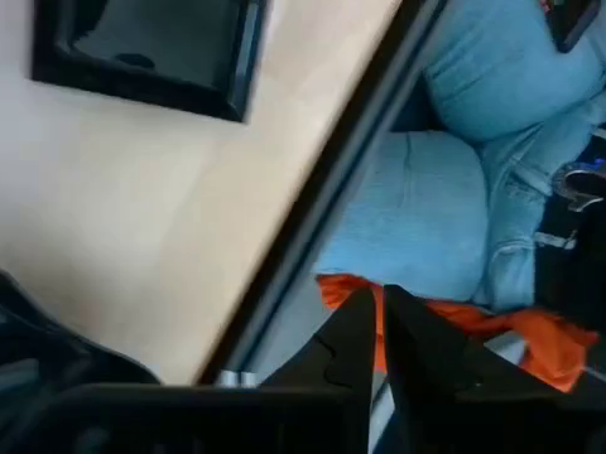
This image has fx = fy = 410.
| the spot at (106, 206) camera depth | 0.147m |
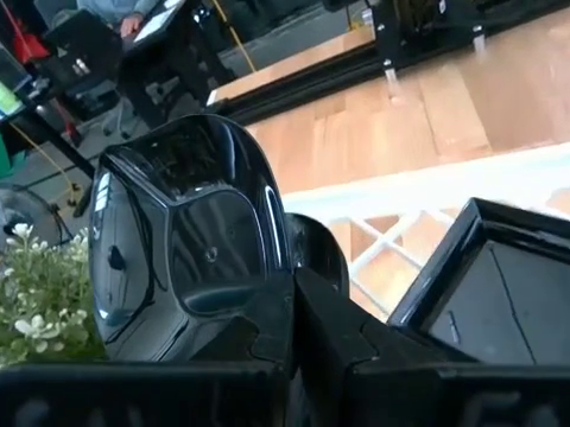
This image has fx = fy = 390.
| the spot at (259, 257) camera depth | 0.129m |
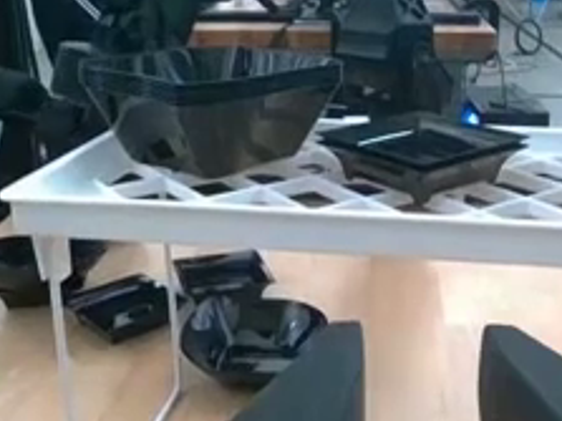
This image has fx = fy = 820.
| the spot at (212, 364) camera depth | 0.448m |
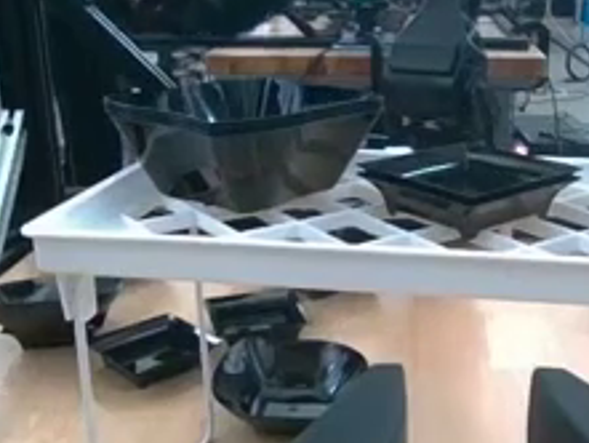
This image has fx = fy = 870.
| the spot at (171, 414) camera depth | 0.475m |
